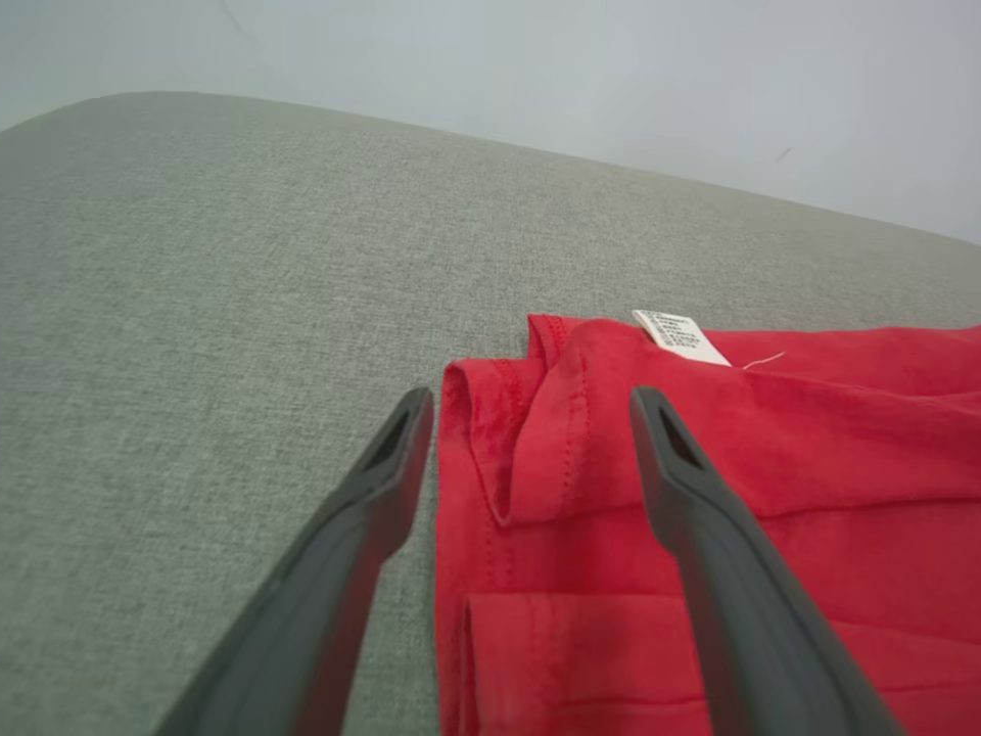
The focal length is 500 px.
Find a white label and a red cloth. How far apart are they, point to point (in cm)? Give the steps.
White label: pixel (672, 330), depth ~ 17.7 cm
Red cloth: pixel (936, 456), depth ~ 16.4 cm
Offset in the image plane ~ 9.8 cm
Depth offset = 17.7 - 16.4 = 1.3 cm
Straight-line distance = sqrt(offset in the image plane**2 + depth offset**2) = sqrt(9.8**2 + 1.3**2) = 9.9 cm
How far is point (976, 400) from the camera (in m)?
0.18
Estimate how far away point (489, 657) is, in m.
0.09
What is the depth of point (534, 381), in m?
0.15
